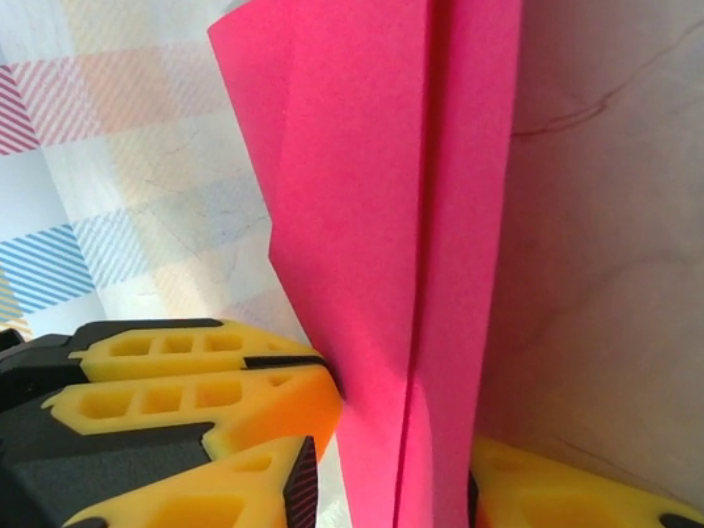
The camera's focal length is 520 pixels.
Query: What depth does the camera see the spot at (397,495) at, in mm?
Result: around 120 mm
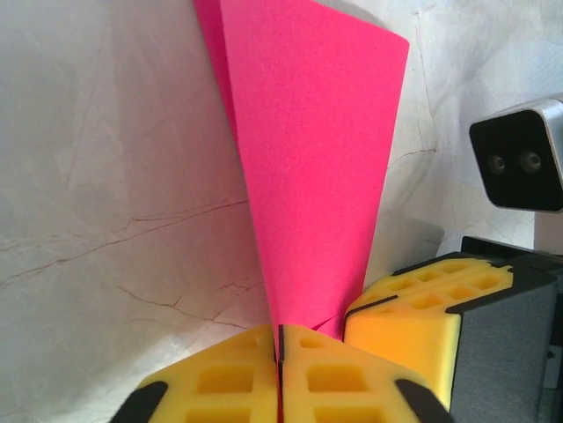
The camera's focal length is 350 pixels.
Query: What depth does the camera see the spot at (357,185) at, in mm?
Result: around 125 mm
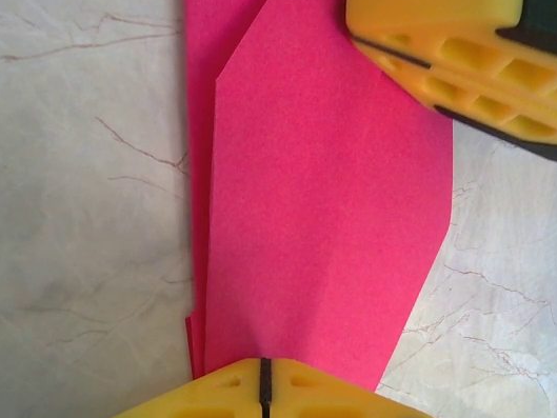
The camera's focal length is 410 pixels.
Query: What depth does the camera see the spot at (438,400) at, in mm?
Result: around 146 mm
